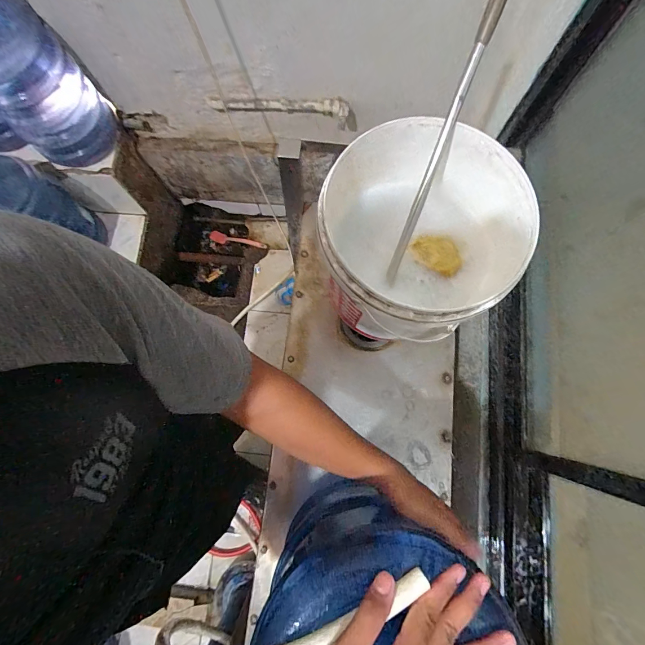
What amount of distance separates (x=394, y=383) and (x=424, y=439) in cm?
12.5

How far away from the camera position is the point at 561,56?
23.65 inches

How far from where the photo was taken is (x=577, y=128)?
60.2cm

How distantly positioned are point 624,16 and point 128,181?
126.0 centimetres

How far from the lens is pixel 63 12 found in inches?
31.01

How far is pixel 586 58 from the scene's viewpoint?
0.57 meters

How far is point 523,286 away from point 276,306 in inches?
38.36

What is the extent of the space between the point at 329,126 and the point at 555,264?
0.77 meters

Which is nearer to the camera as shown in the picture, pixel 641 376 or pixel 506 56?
pixel 641 376

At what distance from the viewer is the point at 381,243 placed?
0.61 m

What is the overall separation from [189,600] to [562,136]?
166.9 cm

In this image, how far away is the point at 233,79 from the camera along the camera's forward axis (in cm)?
95.2

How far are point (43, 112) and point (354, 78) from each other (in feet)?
2.82

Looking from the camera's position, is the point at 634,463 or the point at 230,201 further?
the point at 230,201

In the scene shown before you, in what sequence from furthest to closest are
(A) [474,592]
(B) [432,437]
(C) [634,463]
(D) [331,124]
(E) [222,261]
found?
(E) [222,261]
(D) [331,124]
(B) [432,437]
(C) [634,463]
(A) [474,592]

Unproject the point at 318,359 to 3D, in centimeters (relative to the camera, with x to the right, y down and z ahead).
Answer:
(-0.9, 8.0, 74.0)

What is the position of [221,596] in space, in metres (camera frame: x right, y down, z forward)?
(-0.345, 0.933, 1.180)

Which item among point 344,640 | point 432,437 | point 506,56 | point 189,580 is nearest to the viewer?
point 344,640

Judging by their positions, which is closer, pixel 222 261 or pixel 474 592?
pixel 474 592

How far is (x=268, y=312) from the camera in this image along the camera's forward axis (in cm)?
145.7

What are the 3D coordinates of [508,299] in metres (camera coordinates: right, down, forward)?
(0.384, -0.047, 0.716)

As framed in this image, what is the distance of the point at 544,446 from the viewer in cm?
59.1

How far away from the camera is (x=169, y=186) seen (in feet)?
4.54
